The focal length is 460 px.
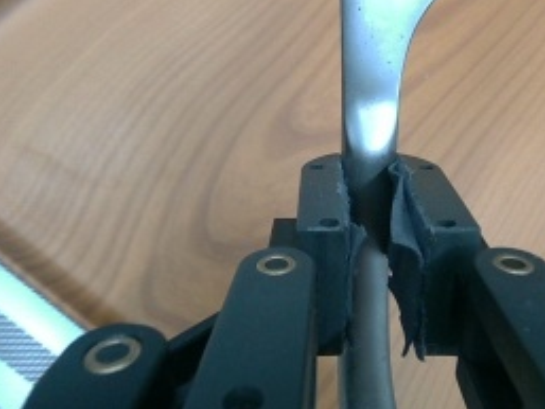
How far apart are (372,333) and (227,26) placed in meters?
0.147

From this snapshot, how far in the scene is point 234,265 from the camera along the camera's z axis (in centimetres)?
17.1

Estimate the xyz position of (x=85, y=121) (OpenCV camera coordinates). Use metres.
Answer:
(-0.068, -0.030, 0.180)

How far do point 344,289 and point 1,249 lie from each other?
0.423 ft

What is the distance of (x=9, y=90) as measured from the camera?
7.11 inches

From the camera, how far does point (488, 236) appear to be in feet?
0.592

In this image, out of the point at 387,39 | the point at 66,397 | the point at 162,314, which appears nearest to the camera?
the point at 66,397

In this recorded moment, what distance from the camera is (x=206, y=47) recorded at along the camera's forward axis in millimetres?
191

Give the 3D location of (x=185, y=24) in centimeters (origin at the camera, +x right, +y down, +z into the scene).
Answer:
(-3.4, -7.3, 19.3)

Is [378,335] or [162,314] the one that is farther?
[162,314]

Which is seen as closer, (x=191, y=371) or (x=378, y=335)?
(x=191, y=371)

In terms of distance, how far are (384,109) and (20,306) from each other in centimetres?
14.2

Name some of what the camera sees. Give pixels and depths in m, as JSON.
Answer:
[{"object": "knife", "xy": [378, 56], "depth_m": 0.095}, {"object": "tray", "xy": [100, 119], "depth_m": 0.181}]

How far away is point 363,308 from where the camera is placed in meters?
0.094

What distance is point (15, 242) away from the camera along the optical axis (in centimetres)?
16.5

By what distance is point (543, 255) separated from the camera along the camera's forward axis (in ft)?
0.592

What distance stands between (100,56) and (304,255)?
5.78 inches

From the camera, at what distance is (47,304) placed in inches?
6.62
